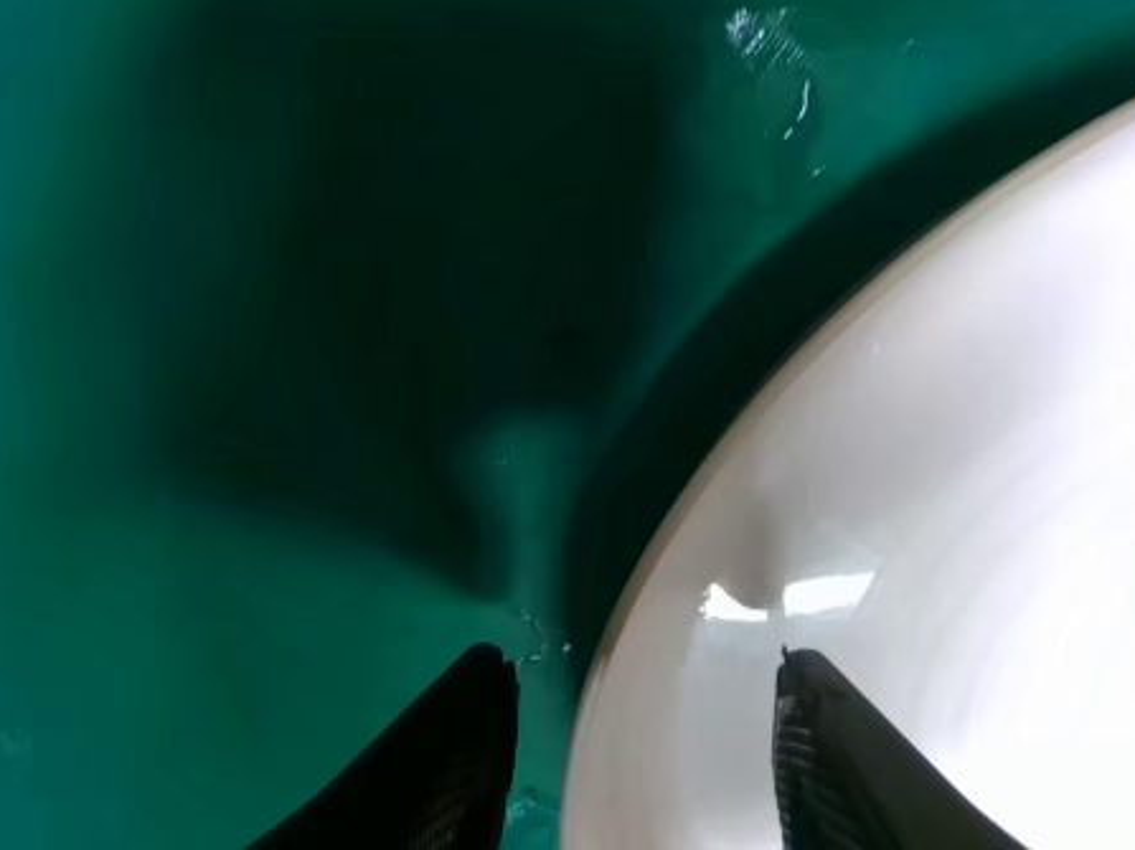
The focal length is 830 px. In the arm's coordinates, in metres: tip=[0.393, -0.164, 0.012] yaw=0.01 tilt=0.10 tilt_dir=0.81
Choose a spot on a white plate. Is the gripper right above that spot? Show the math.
White plate: at (1075, 493)
Going straight down, the gripper lands at: (633, 629)
Gap right in the image ≈ 0.057 m
Gap up in the image ≈ 0.016 m
Image right, in the arm's axes = (cos(yaw), sin(yaw)) = (cos(0.01), sin(0.01)) = (1.000, 0.010)
Image up, in the arm's axes = (-sin(yaw), cos(yaw)) = (-0.010, 1.000)
Move = gap right × image right + gap up × image up = 0.057 × (1.000, 0.010) + 0.016 × (-0.010, 1.000) = (0.057, 0.017) m
Goal = tip + move = (0.393, -0.164) + (0.057, 0.017) = (0.450, -0.147) m
Distance to move = √(0.057² + 0.017²) = 0.059 m
Lined up (within 0.02 m)? 0.059 ≥ 0.02, so no
